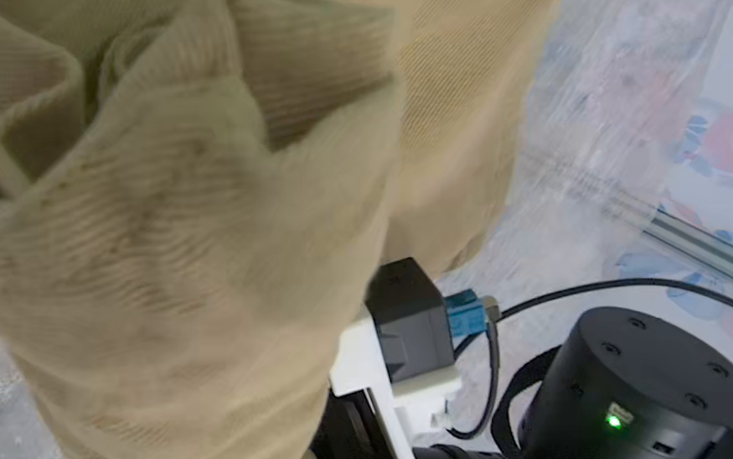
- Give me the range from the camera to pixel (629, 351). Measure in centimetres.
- I'd estimate 24.4 cm.
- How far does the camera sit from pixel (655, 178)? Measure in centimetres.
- Somewhere near 76.5 cm.
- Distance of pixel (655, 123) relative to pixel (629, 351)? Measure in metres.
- Somewhere around 0.437 m.
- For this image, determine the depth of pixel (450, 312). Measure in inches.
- 8.4 in.
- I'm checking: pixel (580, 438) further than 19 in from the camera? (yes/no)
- no
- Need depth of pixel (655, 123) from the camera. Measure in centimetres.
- Depth: 62.7 cm.
